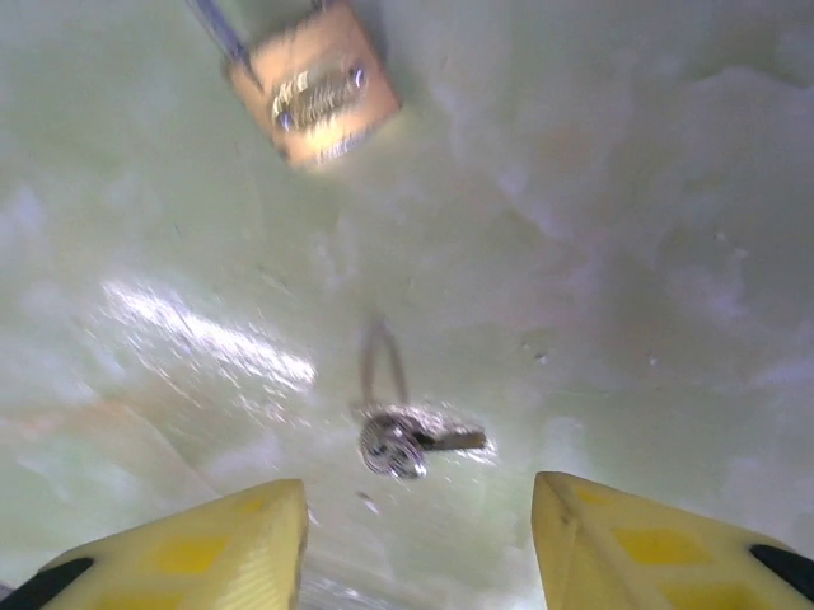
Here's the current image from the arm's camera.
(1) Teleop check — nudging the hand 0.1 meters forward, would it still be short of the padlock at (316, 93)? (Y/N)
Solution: N
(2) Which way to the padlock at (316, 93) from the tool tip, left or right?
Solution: left
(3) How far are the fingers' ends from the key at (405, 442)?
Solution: 4.2 centimeters
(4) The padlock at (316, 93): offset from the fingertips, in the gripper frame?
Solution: 2.1 centimeters left / 6.9 centimeters up / 4.3 centimeters forward
